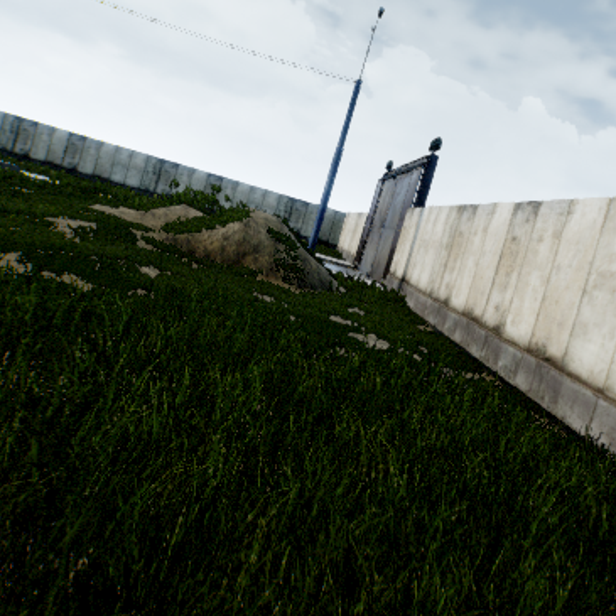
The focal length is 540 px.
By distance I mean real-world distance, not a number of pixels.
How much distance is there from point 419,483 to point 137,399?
2.08 m

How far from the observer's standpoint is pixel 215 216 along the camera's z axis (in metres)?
16.8

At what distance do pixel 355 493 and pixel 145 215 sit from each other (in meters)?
14.4

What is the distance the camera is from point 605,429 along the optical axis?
723 centimetres

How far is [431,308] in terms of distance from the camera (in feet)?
52.5

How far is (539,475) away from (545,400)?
366 centimetres

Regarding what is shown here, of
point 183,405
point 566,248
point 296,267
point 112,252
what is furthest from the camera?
point 296,267

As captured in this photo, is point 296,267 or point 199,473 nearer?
point 199,473

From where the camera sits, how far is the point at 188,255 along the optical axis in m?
15.4

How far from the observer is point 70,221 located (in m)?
13.3

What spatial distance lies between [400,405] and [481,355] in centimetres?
574

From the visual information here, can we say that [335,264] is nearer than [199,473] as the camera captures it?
No

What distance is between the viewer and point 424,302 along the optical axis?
1680cm

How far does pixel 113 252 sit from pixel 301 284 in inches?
252

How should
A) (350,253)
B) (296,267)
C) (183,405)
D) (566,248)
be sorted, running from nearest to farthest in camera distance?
(183,405), (566,248), (296,267), (350,253)

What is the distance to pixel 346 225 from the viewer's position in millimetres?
42619

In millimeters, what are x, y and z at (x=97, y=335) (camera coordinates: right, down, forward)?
(-2139, 239, 5857)

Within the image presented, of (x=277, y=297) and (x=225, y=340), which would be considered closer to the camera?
(x=225, y=340)

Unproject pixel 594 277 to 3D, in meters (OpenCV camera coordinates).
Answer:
(4.59, -0.50, 8.22)

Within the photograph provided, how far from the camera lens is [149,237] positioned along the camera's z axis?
14492 millimetres

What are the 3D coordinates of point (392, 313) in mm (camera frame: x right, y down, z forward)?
(2488, 90, 15601)

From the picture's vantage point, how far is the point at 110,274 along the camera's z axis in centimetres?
998

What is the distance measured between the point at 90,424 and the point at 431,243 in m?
15.5
